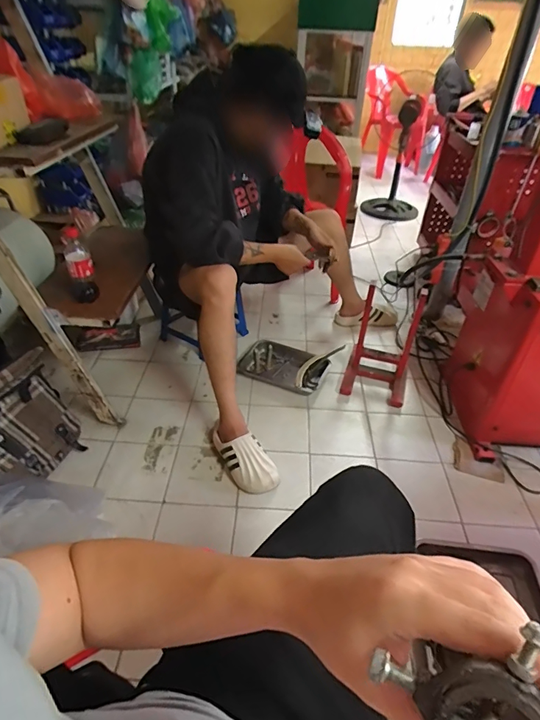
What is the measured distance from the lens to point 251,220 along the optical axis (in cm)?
136.3

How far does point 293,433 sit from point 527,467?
0.689 m

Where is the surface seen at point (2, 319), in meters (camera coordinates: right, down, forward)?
(-0.754, -0.113, 1.216)

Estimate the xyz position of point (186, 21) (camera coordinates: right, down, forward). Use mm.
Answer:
(-443, -1794, 2290)

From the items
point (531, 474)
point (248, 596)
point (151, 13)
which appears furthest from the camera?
point (151, 13)

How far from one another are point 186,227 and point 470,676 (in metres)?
1.035

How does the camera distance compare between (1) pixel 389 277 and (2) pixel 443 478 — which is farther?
(1) pixel 389 277

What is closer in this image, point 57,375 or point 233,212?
point 233,212

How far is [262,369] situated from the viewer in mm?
1575

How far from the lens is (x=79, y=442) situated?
1.204 meters

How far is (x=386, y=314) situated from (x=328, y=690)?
1.541 meters

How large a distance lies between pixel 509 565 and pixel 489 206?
1.279m

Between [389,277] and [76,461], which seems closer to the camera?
[76,461]

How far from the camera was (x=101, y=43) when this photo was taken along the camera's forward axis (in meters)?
1.542

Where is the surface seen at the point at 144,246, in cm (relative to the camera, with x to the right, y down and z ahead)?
(-37.5, -33.8, 129.1)

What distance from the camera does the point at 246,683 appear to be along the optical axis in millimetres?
398

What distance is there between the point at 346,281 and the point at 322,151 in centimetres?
68.1

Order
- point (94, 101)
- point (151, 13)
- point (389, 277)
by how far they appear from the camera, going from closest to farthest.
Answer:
1. point (94, 101)
2. point (151, 13)
3. point (389, 277)

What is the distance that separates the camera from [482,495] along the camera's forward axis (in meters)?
1.191

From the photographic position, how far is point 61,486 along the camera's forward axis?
1.059 meters

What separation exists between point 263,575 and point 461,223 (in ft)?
5.237

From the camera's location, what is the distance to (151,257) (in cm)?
127.4

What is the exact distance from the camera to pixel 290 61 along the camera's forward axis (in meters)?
1.004
